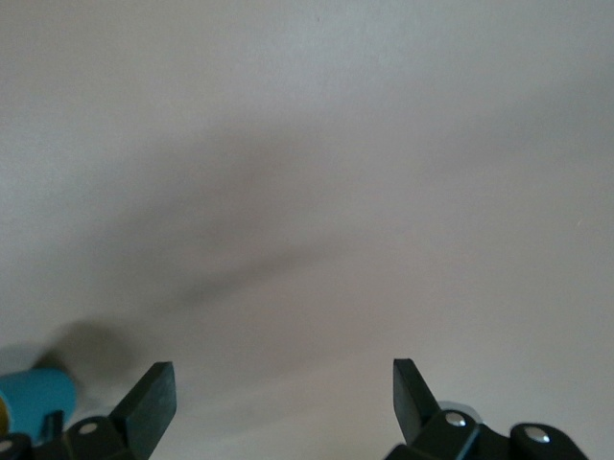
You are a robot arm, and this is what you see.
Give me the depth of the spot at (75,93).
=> 12.6 inches
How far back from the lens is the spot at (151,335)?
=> 16.0 inches
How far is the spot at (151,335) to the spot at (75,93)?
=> 9.9 inches
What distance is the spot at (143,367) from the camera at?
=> 16.5 inches
